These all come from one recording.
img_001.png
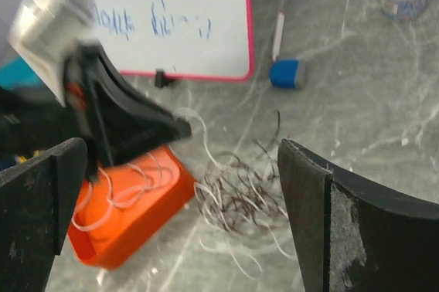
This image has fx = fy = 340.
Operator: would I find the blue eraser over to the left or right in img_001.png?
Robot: right
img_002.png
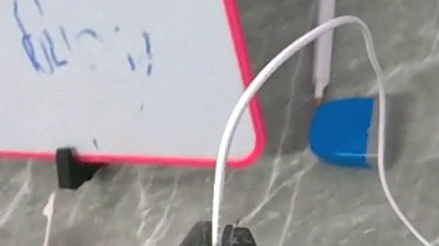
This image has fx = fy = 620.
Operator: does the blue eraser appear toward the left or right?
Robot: right
